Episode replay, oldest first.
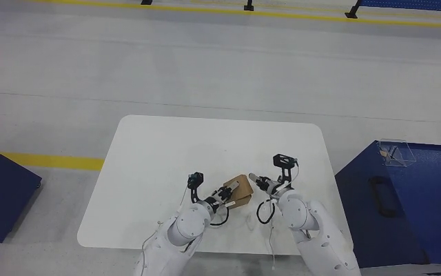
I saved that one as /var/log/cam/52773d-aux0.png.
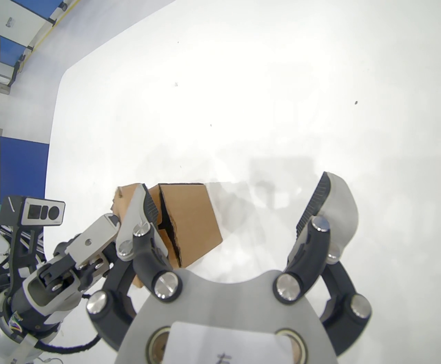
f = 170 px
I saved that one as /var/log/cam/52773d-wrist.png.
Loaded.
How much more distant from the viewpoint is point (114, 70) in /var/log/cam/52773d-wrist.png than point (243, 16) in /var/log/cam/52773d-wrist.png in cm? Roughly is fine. 12 centimetres
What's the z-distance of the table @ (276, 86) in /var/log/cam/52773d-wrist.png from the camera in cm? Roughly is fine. 20 centimetres
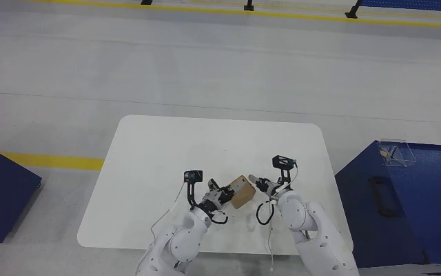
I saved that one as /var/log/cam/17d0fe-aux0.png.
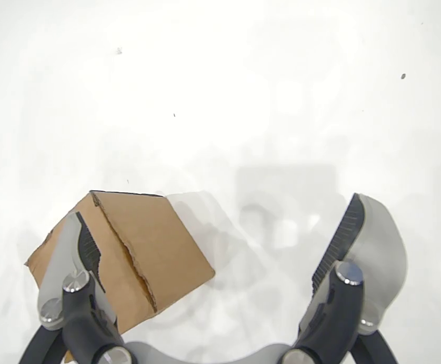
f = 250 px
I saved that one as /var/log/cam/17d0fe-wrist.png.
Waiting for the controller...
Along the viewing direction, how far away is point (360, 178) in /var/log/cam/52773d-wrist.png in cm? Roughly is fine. 16 centimetres
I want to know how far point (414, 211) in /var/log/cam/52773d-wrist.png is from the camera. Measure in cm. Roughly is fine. 14 centimetres
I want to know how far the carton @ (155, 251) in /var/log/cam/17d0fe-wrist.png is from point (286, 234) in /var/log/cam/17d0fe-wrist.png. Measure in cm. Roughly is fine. 9 centimetres
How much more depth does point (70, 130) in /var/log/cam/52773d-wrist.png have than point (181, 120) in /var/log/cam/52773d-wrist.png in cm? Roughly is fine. 16 centimetres
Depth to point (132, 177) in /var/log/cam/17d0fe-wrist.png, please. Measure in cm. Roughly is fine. 24 centimetres
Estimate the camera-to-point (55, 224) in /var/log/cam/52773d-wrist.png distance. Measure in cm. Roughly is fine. 20 centimetres
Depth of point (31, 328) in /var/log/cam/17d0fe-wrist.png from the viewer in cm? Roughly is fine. 26 centimetres
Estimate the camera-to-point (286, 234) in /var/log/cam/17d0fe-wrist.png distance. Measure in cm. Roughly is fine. 18 centimetres
